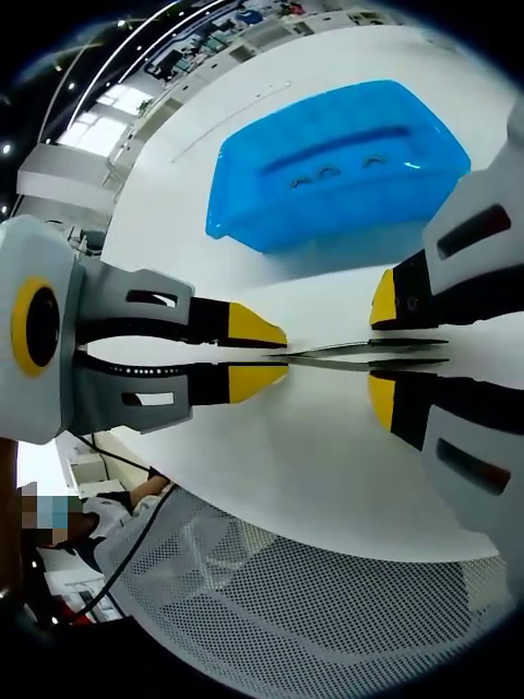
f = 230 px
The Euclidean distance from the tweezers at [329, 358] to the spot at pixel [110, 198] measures 4339 millimetres.
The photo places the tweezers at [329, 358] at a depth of 142 millimetres.
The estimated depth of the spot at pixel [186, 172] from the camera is 291 millimetres.
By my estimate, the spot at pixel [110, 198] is 2564 millimetres from the camera.
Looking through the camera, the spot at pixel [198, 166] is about 270 millimetres away.
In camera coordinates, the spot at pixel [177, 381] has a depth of 105 millimetres.
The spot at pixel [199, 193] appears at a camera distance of 252 millimetres.
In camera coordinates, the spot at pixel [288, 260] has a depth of 163 millimetres.
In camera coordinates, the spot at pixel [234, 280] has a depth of 195 millimetres.
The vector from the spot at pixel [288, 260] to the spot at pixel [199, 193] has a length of 198 millimetres.
